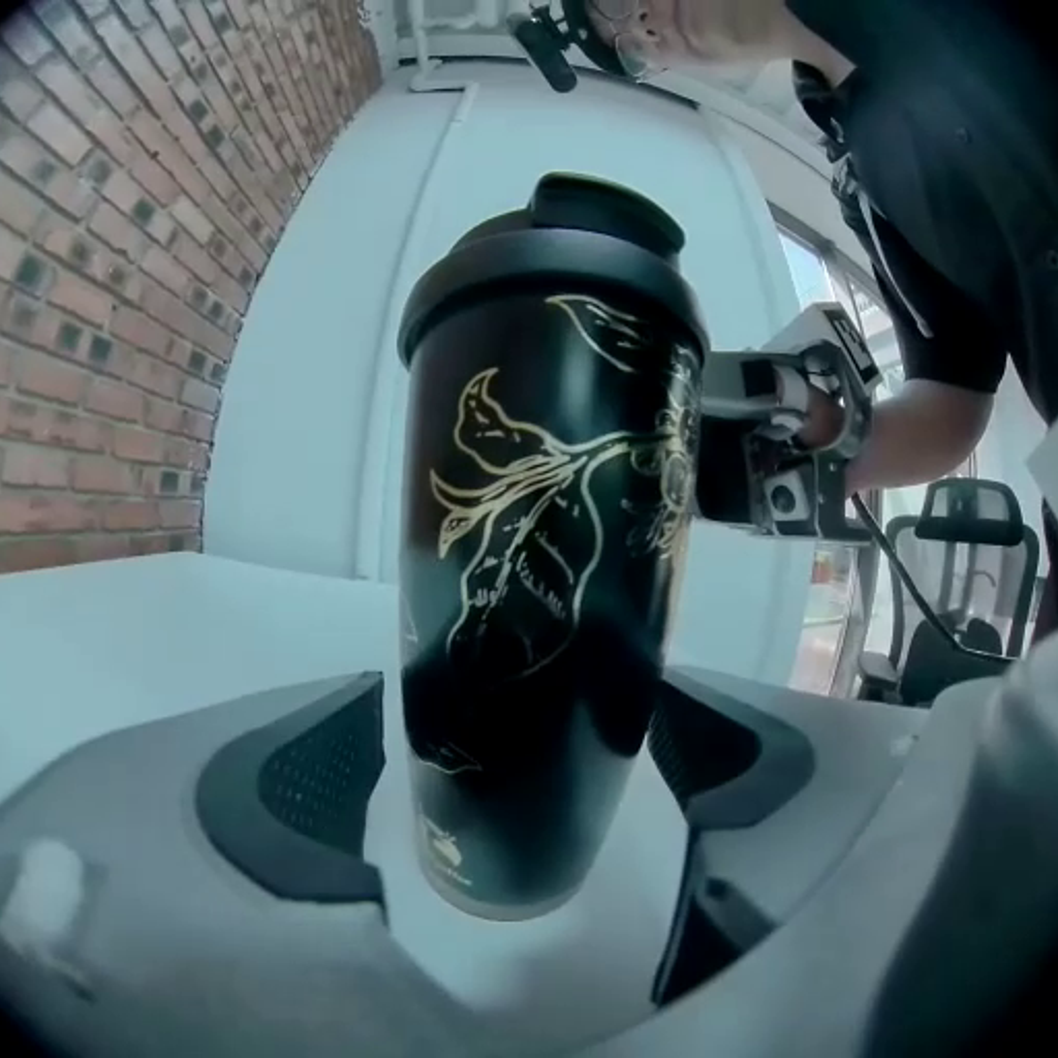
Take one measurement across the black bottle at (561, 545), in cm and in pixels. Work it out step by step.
Physical size ~ 7.8 cm
Edge pixels: (399, 547), (684, 545)
Size in pixels = sqrt((684 - 399)**2 + (547 - 545)**2) = 285 px
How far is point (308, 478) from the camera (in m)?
0.518
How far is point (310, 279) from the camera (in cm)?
51.5
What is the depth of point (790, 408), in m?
0.131
